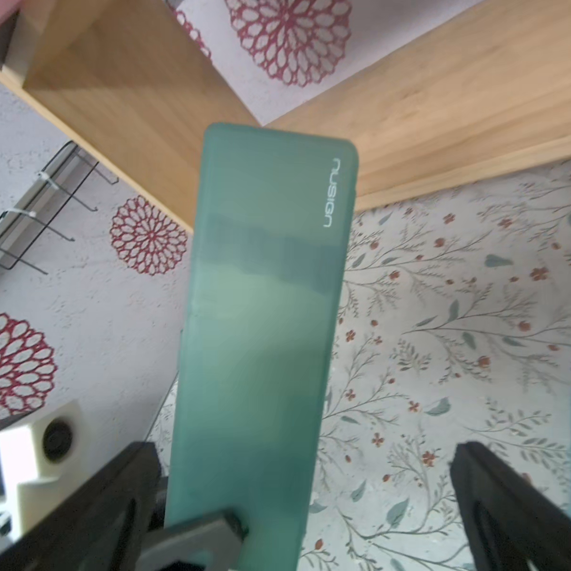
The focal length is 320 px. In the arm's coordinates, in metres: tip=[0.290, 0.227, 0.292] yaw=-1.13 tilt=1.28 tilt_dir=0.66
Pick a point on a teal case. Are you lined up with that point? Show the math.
Teal case: pixel (279, 181)
Going straight down, the gripper lands at: (505, 546)
Gap right in the picture ≈ 0.004 m
Gap up in the picture ≈ 0.100 m
Picture right, in the arm's axes = (cos(yaw), sin(yaw)) = (cos(-1.13), sin(-1.13)) = (0.427, -0.904)
Picture up, in the arm's axes = (-sin(yaw), cos(yaw)) = (0.904, 0.427)
Move = gap right · picture right + gap up · picture up = 0.004 · (0.427, -0.904) + 0.100 · (0.904, 0.427) = (0.092, 0.039) m
New position = tip + move = (0.290, 0.227) + (0.092, 0.039) = (0.382, 0.266) m
Length of the move = √(0.092² + 0.039²) = 0.100 m
Lined up (within 0.02 m)? 0.100 ≥ 0.02, so no
